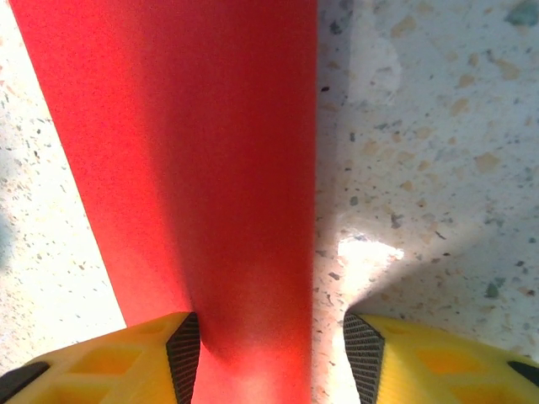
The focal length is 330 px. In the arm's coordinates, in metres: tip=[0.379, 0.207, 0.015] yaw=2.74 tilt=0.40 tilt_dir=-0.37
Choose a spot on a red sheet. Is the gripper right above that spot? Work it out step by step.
Red sheet: pixel (180, 100)
Going straight down, the gripper lands at: (280, 318)
Gap right in the picture ≈ -0.025 m
Gap up in the picture ≈ 0.060 m
Picture right, in the arm's axes = (cos(yaw), sin(yaw)) = (cos(2.74), sin(2.74)) = (-0.920, 0.391)
Picture up, in the arm's axes = (-sin(yaw), cos(yaw)) = (-0.391, -0.920)
Move = gap right × picture right + gap up × picture up = -0.025 × (-0.920, 0.391) + 0.060 × (-0.391, -0.920) = (0.000, -0.065) m
Goal = tip + move = (0.379, 0.207) + (0.000, -0.065) = (0.379, 0.142) m
Length of the move = √(0.000² + (-0.065)²) = 0.065 m
Lined up (within 0.02 m)? 0.065 ≥ 0.02, so no
